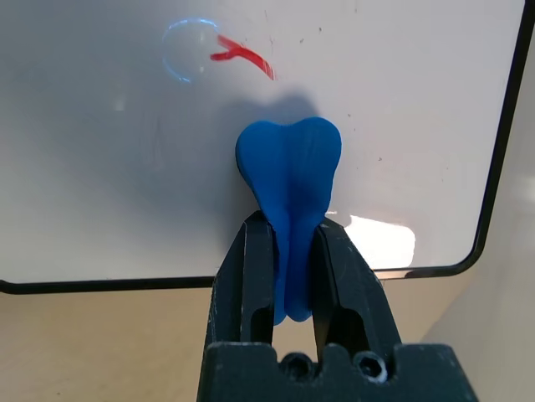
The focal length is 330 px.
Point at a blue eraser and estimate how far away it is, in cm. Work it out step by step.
Pixel: (290, 172)
Edge pixels: (287, 124), (300, 320)
Size in the image = √((300 - 287)² + (320 - 124)²) = 196 px
Real size ≈ 6.8 cm
Depth = focal length · real size / size in the image = 330 · 6.8 / 196 = 11.4 cm
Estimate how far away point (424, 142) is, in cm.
14.1
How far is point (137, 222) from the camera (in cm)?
13.9
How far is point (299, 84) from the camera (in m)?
0.12
